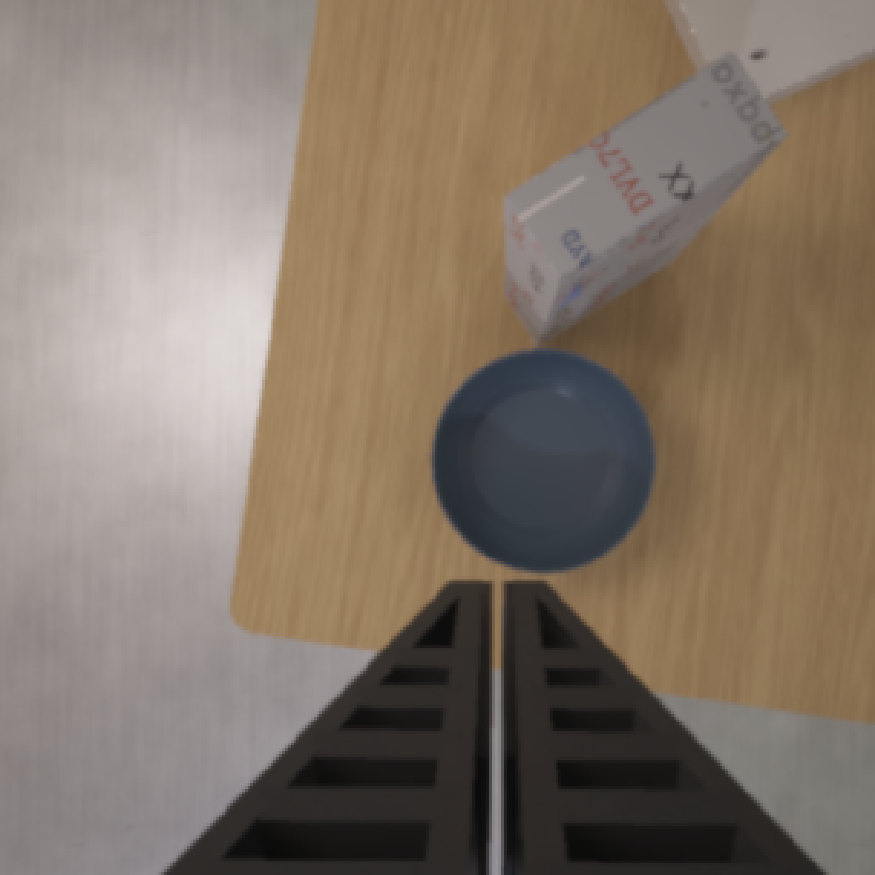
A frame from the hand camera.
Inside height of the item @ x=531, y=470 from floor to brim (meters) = 0.029
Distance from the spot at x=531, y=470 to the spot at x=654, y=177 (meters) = 0.162
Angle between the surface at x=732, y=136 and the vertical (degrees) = 90
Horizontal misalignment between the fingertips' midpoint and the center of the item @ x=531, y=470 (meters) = 0.025
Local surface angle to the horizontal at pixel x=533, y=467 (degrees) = 0
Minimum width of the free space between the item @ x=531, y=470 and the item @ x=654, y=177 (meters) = 0.006
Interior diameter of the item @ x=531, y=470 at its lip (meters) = 0.098
